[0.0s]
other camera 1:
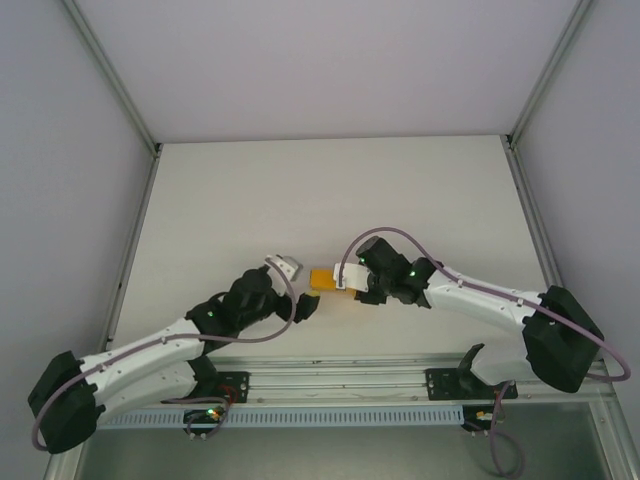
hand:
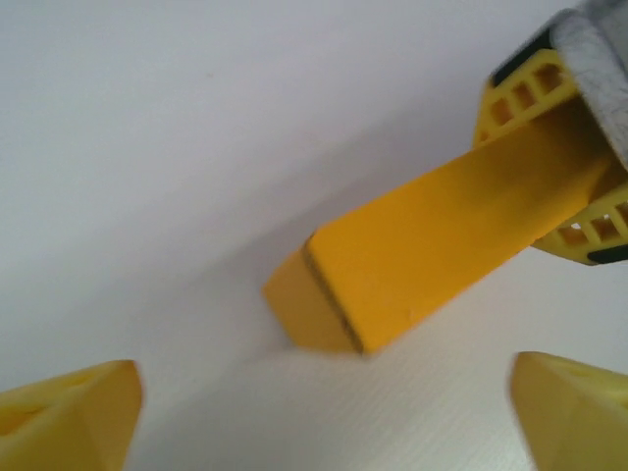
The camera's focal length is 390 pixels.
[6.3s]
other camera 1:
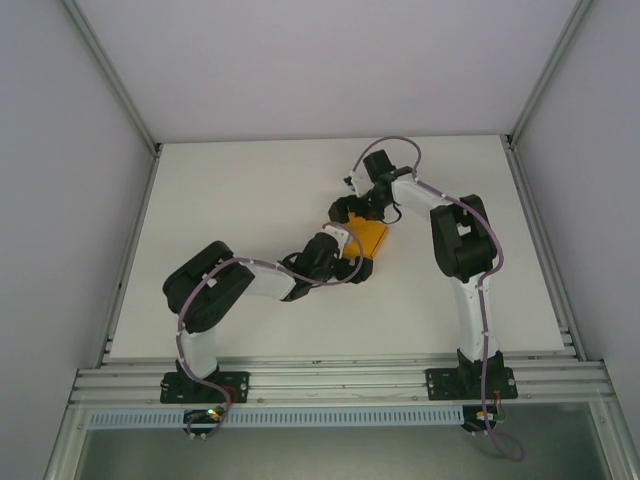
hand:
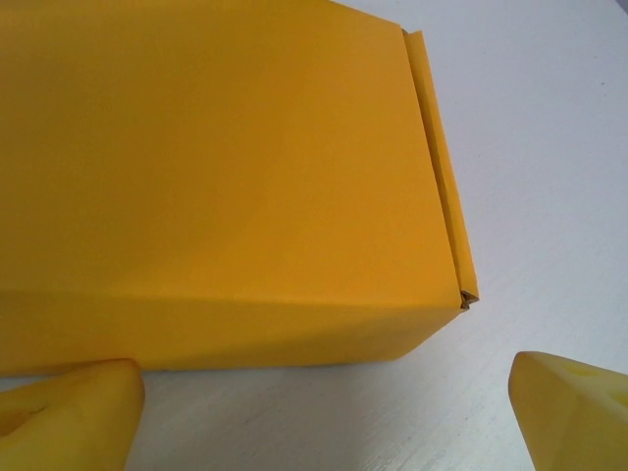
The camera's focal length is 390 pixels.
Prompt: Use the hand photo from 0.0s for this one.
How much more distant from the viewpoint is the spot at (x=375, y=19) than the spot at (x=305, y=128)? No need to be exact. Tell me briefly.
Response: 0.10 m, approximately.

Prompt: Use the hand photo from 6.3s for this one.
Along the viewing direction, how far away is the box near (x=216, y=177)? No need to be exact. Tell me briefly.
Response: Roughly 0.08 m.

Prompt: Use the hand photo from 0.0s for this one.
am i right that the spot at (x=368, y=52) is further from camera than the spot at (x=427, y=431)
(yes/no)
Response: Yes

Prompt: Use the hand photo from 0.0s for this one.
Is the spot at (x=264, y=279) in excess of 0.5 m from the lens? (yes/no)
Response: No

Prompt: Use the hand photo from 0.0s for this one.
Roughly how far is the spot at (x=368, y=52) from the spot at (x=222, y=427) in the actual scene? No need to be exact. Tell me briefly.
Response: 0.34 m

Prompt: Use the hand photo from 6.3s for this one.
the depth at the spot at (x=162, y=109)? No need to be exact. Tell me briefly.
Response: 0.09 m.

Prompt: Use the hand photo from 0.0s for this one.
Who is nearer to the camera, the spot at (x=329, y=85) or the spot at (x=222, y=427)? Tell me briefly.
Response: The spot at (x=222, y=427) is closest.

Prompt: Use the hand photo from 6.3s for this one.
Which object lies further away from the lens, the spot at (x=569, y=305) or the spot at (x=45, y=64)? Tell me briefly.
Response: The spot at (x=569, y=305) is more distant.

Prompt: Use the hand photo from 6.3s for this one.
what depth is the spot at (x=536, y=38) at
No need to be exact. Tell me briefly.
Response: Around 0.28 m.

